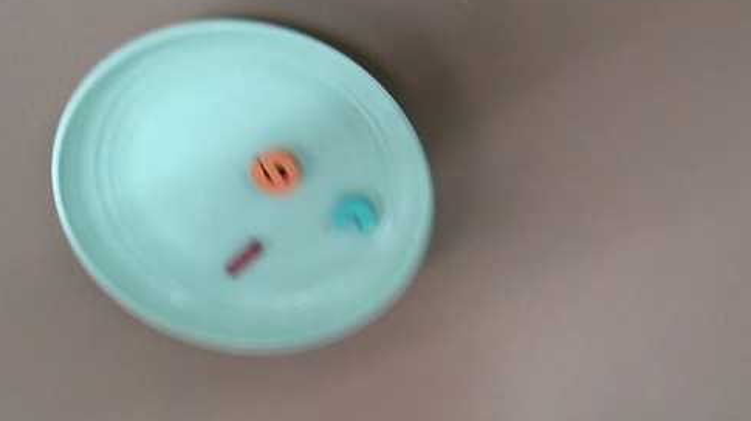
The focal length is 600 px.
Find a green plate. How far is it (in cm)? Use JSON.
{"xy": [229, 265], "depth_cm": 36.3}
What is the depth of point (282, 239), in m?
0.360
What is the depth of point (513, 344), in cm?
43.8
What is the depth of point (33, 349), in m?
0.385
